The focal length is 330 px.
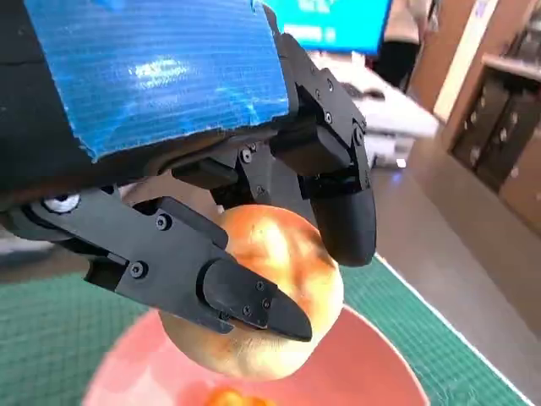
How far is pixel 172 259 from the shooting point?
3.30 inches

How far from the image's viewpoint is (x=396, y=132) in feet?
3.417

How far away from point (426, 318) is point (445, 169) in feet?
8.175

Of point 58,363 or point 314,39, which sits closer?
point 58,363

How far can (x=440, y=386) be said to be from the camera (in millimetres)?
314

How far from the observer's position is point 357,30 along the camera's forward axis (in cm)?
102.7

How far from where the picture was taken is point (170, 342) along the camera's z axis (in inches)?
8.98

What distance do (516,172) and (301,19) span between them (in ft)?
5.695

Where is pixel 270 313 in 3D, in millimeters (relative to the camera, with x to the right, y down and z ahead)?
(1, 34, 106)

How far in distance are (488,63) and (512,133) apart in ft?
1.904

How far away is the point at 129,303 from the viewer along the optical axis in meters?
0.349

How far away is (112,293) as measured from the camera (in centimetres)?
35.6

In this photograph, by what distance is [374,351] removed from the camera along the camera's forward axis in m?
0.239

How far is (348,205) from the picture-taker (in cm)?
13.2

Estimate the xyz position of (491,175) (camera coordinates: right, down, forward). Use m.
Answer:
(1.464, -0.195, 2.162)

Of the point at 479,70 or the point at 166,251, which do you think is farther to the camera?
the point at 479,70

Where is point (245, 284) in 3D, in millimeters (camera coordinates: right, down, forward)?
(-7, 24, 99)

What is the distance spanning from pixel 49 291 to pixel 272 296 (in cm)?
33.9

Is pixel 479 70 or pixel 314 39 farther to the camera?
pixel 479 70

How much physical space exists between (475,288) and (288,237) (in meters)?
1.575

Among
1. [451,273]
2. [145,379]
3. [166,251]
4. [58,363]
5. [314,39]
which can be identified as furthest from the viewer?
[451,273]

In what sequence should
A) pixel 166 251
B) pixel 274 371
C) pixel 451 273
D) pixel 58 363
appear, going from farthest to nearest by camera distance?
pixel 451 273, pixel 58 363, pixel 274 371, pixel 166 251

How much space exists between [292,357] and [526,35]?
269.6 centimetres
